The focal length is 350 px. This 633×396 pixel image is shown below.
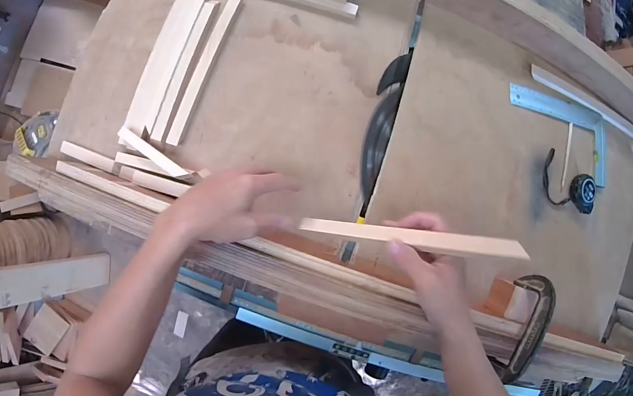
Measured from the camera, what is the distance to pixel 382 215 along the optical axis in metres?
0.537

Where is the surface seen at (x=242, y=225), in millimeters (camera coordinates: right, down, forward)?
(-75, 28, 351)

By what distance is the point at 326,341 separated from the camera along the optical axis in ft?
1.843

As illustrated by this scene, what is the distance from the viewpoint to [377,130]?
0.540 meters

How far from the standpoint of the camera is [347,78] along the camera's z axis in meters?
0.536

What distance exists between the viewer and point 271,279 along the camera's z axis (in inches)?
16.54

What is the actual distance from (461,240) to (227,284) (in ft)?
1.175

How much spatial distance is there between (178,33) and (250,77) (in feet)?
0.501

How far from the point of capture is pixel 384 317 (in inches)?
16.62

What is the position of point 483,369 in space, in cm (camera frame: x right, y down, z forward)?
(19.4, 18.6, 32.6)

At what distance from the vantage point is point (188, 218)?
12.95 inches

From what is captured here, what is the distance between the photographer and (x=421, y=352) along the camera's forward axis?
1.784 ft

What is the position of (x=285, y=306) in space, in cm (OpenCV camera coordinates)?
(-4.0, 14.7, 45.6)

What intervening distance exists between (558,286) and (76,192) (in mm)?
840

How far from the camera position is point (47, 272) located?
3.318ft

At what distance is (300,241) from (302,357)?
0.268 metres
